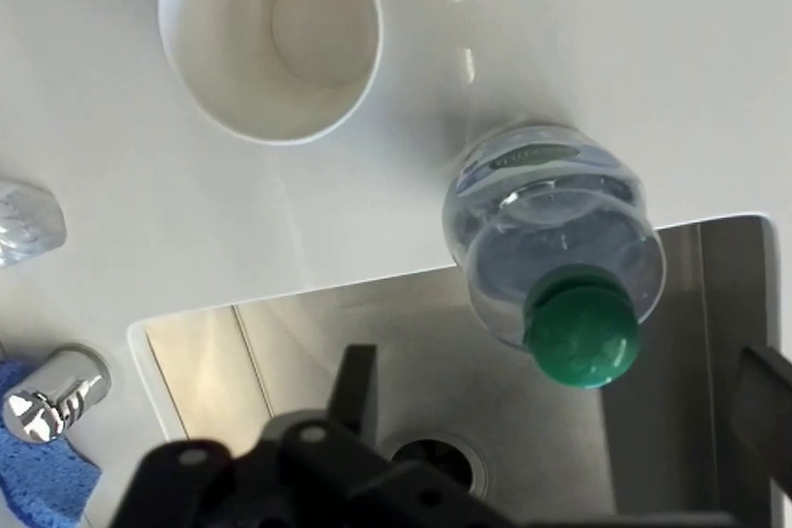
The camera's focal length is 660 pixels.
Question: Is the green lid located at x=579, y=308 wider than a width of 5 centimeters?
(1) Yes
(2) No
Answer: 2

Question: To land on the bottle located at x=555, y=244, should the paper cup located at x=273, y=41 move up or down on screen?
(1) down
(2) up
Answer: 1

Question: If the paper cup located at x=273, y=41 were pushed to the bottle located at x=555, y=244, would it move closer to the viewer or farther from the viewer?
(1) closer
(2) farther
Answer: 1

Question: Is the green lid located at x=579, y=308 at a smaller or larger distance from the camera than the paper cup located at x=273, y=41? Choose closer or farther.
(1) farther
(2) closer
Answer: 2

Question: Looking at the picture, is the paper cup located at x=273, y=41 down or up from the green lid located at x=579, y=308? Just say which.
(1) down
(2) up
Answer: 2

Question: Taking the bottle located at x=555, y=244 as the fixed target, in which direction, right or left, must the paper cup located at x=273, y=41 travel within the frame?
(1) right
(2) left
Answer: 1

